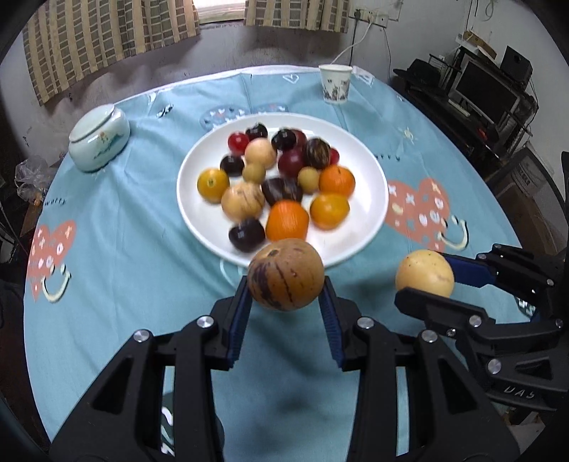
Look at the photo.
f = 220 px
Tell me how far it is between the white plate at (206,220) and the yellow fruit at (212,180). In m, please.
Answer:
About 0.044 meters
Jaw opening for the striped tan fruit at (285,276) in m?
Answer:
About 0.039 meters
Between the yellow fruit at (212,180) and the striped tan fruit at (285,276), which is nearer the lens?
Answer:
The striped tan fruit
depth of the white plate at (206,220)
In m, please.
Answer:
About 0.226 meters
